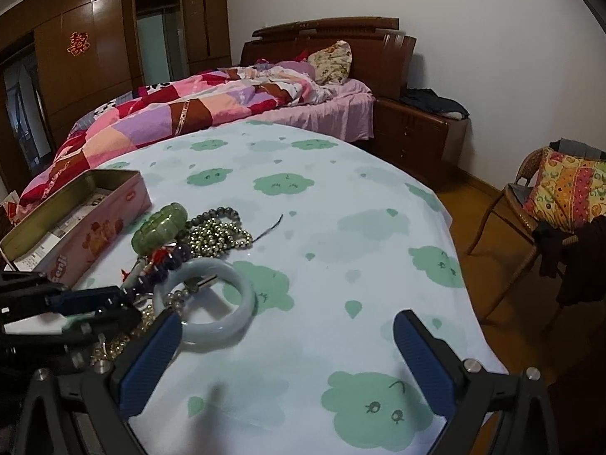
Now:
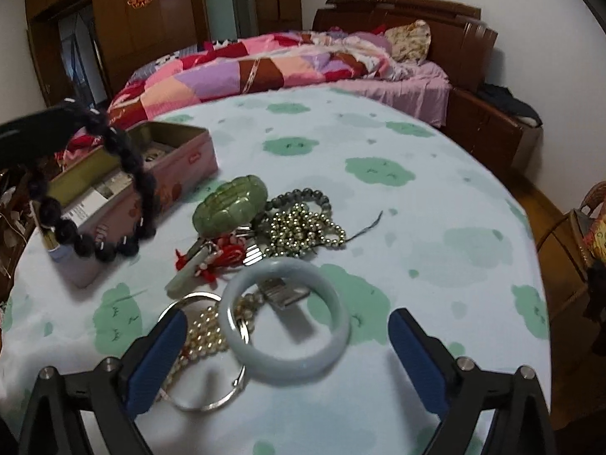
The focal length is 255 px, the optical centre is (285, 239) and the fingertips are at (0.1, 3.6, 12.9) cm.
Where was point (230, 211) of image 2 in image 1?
[157, 230]
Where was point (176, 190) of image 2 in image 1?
[118, 225]
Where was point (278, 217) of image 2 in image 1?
[196, 231]
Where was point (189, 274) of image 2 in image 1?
[131, 284]
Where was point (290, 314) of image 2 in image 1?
[210, 301]
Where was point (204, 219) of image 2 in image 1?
[139, 239]
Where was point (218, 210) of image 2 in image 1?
[149, 231]
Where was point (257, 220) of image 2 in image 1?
[180, 236]
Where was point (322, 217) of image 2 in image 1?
[230, 226]
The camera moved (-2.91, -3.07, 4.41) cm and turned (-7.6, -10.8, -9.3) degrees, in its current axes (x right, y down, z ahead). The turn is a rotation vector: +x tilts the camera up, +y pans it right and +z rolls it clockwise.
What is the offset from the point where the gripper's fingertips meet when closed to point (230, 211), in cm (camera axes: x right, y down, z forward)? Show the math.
Match in image 1: (157, 230)
Lens distortion: small
Without the rotation = (157, 230) rotated by (7.6, 10.8, 9.3) degrees = (216, 182)
Shift in y = 182 - 211 = -29 px
Pixels from centre = 182 - 239 = -57 px
Depth = (focal length * move down - pixels from centre * move ahead) / shift = (255 * (-3.07) - (-57) * 4.41) / (-29) = (-782.85 - (-251.37)) / (-29) = -531.48 / (-29) = 18.3 cm
Right of the camera = (x - centre x) * depth / focal length = (230 - 285) * 18.3 / 255 = -3.9 cm
Down from the camera = (y - centre y) * depth / focal length = (211 - 239) * 18.3 / 255 = -2.0 cm
Offset = (right, down, depth) - fingertips = (-3.9, -2.0, 18.3) - (0.1, 3.6, 12.9) = (-4.0, -5.6, 5.4) cm
Between the fingers? no
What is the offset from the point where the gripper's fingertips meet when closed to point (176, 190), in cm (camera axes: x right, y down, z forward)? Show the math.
Match in image 1: (118, 225)
Lens distortion: too large to triangulate
Depth by eye ~ 22.8 cm
Right of the camera ~ -10.5 cm
Down from the camera ~ -4.7 cm
Offset = (right, down, depth) - fingertips = (-10.5, -4.7, 22.8) - (0.1, 3.6, 12.9) = (-10.6, -8.3, 9.9) cm
Between the fingers? no
